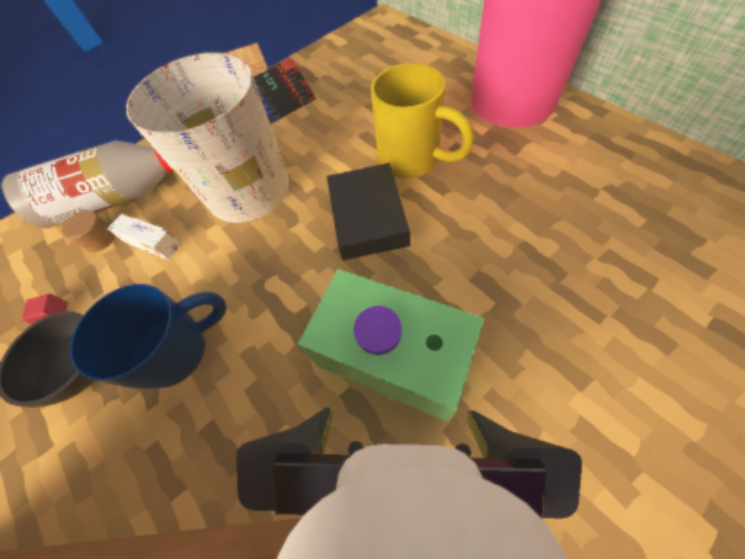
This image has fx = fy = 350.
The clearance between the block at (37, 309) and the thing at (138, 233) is 7.4 cm.
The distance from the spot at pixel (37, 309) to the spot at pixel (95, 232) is 8.4 cm.
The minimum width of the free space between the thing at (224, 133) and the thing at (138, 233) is 4.2 cm.
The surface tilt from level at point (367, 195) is 0 degrees.
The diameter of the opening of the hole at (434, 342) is 1.1 cm.
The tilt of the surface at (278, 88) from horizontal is 40 degrees.
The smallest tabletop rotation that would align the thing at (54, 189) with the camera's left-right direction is 20 degrees.
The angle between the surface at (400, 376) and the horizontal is 1 degree.
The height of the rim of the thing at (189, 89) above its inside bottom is 10.7 cm.
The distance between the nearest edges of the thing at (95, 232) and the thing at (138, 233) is 1.3 cm.
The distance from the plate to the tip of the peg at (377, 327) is 0.8 cm.
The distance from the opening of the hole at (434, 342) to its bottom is 1.6 cm.
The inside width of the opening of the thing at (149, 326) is 6.8 cm.
